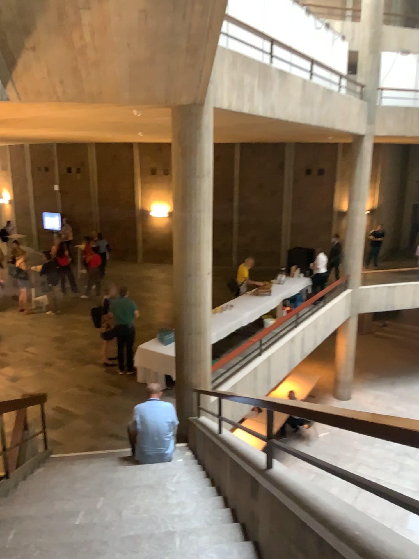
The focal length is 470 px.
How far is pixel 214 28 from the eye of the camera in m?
4.50

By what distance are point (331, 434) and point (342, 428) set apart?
0.82 m

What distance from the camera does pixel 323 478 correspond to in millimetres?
2309

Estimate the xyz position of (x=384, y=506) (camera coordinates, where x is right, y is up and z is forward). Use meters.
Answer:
(0.67, -0.88, 1.77)

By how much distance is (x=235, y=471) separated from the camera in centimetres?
328

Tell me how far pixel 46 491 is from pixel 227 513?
1796 millimetres

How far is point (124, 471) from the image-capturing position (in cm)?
475

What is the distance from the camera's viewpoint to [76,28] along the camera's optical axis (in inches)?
170

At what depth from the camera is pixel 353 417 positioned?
5.05 ft

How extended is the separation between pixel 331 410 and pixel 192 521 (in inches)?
77.1

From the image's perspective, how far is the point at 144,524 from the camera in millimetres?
3188

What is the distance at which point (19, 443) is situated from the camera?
480 centimetres

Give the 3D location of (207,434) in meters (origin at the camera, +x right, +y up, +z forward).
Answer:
(-0.01, -1.54, 4.48)

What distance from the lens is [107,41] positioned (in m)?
4.47

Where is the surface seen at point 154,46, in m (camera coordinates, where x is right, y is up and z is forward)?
(-0.52, 2.20, 4.53)
